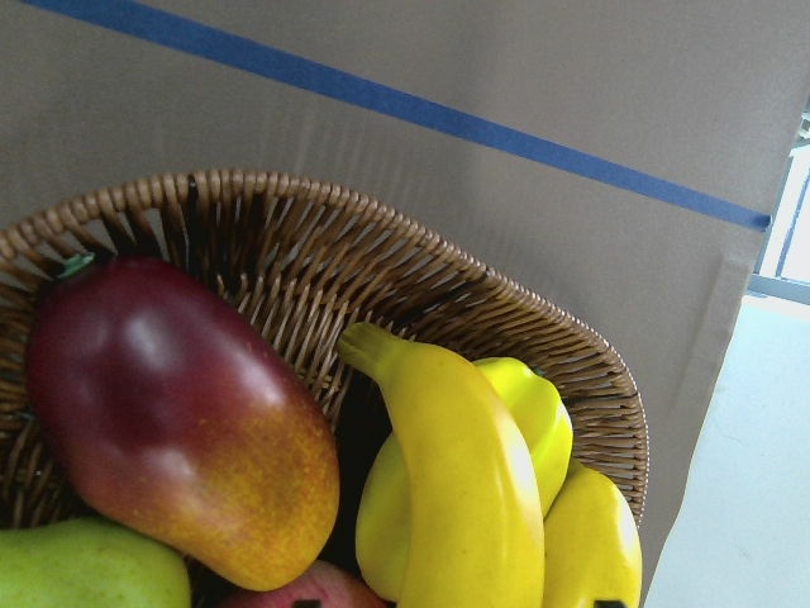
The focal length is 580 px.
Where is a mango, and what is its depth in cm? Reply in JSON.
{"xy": [166, 418], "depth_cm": 15.2}
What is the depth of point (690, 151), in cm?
30.1
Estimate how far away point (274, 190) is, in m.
0.17
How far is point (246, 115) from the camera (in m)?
0.20
